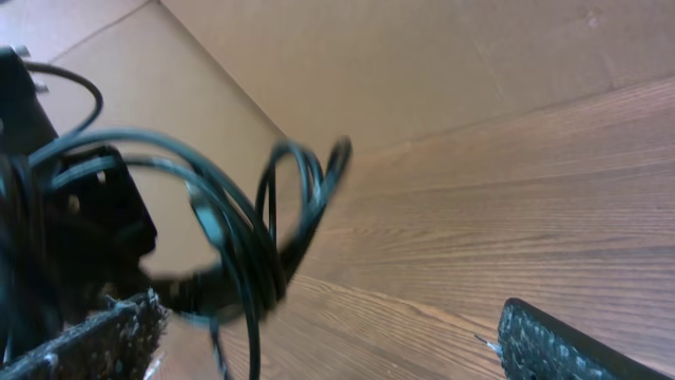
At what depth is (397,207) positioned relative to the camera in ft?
2.115

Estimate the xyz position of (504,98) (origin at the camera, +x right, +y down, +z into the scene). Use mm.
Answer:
(291, -154, 584)

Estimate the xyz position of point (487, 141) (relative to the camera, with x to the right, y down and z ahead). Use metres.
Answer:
(0.266, -0.081, 0.595)

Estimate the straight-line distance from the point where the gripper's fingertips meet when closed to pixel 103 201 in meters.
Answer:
0.167

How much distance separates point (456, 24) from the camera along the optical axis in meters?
0.535

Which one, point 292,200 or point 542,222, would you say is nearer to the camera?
point 542,222

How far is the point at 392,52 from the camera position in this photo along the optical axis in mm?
635

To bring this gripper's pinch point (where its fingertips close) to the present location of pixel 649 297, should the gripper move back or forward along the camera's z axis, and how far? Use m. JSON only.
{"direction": "forward", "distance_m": 0.202}

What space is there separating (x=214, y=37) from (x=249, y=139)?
0.306 metres

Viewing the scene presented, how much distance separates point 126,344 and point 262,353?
60.3 centimetres

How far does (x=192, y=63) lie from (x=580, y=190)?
1.001 m

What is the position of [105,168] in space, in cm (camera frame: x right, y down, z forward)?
(-12.7, -1.1, 18.8)

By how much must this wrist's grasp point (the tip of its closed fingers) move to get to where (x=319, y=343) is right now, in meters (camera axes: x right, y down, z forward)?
(-0.024, 0.207, 0.438)

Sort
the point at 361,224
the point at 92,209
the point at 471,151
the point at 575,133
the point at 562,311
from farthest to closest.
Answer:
1. the point at 361,224
2. the point at 471,151
3. the point at 575,133
4. the point at 562,311
5. the point at 92,209

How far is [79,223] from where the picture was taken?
17.1 centimetres

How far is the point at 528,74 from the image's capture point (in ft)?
1.745

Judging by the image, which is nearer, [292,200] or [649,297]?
[649,297]

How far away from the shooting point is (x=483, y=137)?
2.013 ft

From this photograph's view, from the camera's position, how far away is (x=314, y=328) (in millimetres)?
564

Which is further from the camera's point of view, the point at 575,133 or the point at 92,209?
the point at 575,133

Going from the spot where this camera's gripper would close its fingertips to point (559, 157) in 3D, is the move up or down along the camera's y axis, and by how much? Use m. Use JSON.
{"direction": "up", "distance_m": 0.077}

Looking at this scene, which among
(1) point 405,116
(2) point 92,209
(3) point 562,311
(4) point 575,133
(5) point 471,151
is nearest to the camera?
(2) point 92,209

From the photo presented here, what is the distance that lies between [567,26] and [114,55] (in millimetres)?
1007

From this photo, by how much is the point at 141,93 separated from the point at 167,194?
0.282m

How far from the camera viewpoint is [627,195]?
37.0cm

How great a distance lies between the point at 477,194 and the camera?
525 millimetres

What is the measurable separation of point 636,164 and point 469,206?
0.654 feet
